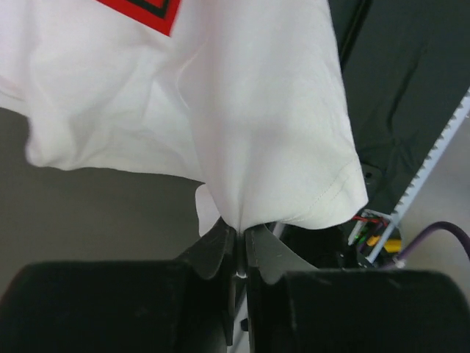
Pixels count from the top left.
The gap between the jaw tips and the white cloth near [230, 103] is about 6 centimeters.
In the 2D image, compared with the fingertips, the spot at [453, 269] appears lower.
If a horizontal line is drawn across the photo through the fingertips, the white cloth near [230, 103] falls above it.
